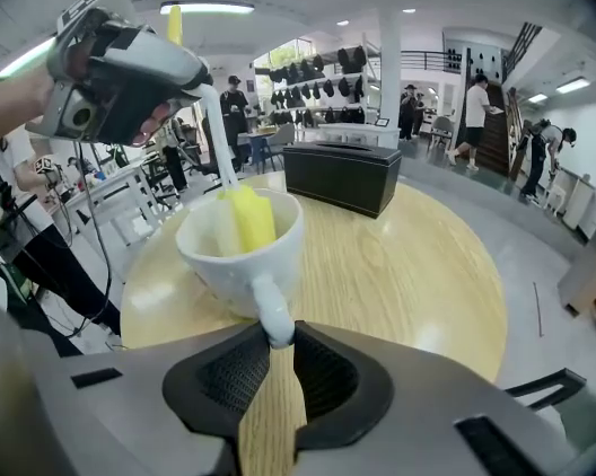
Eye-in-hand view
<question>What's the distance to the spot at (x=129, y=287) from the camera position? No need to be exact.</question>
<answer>18 centimeters.</answer>
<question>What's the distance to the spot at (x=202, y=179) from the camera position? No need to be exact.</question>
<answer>282 centimeters.</answer>
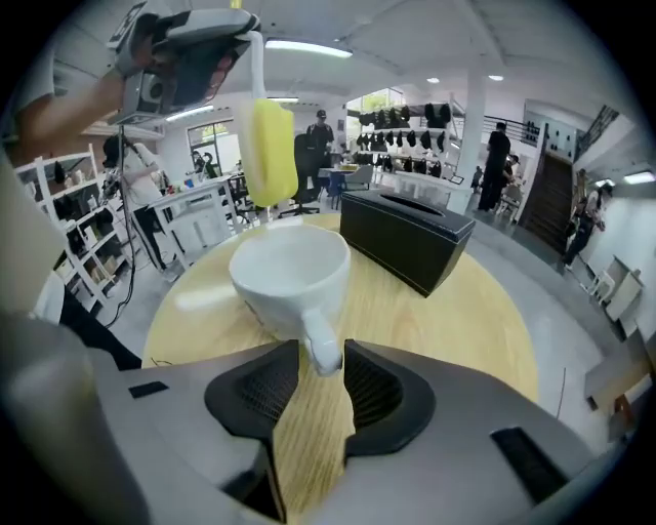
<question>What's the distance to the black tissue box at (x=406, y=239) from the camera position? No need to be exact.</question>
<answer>20 centimeters.</answer>
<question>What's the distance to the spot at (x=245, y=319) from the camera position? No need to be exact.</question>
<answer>18 centimeters.</answer>
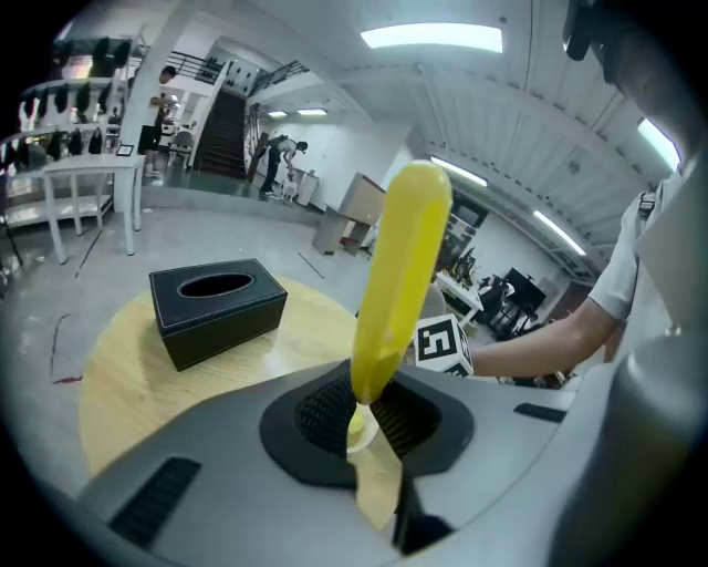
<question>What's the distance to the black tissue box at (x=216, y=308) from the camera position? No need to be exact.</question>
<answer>19 centimeters.</answer>
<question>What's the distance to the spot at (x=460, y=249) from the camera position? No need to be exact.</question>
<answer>464 centimeters.</answer>
